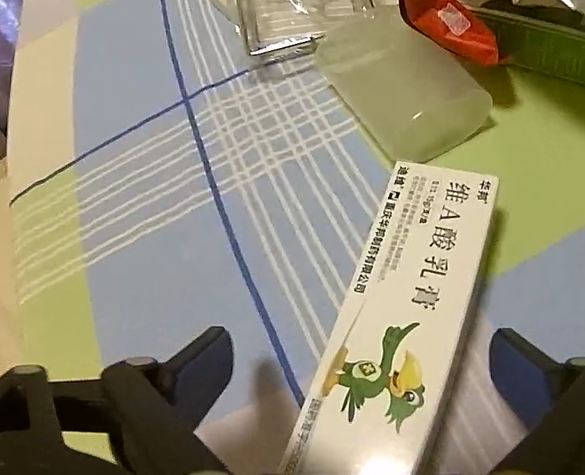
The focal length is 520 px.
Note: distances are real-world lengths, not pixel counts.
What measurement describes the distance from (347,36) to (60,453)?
0.235m

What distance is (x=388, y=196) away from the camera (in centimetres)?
17.9

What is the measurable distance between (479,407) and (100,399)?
121 millimetres

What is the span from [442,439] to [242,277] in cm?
10.2

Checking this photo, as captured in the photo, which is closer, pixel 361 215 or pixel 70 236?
pixel 361 215

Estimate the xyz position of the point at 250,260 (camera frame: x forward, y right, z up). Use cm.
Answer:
(21.5, -1.8, -1.0)

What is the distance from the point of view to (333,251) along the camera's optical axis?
0.206 metres

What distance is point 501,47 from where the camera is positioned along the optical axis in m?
0.219

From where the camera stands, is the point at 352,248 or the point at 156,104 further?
the point at 156,104

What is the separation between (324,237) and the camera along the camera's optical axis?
210 mm

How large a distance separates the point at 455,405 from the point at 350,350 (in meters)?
0.043

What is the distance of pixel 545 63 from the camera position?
210 millimetres

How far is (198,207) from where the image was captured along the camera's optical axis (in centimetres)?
23.8

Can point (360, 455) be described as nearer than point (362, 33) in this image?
Yes

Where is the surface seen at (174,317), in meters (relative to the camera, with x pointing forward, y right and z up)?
(0.212, -0.050, -0.033)

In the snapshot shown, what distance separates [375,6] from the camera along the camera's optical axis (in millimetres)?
261

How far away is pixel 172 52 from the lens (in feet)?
1.012
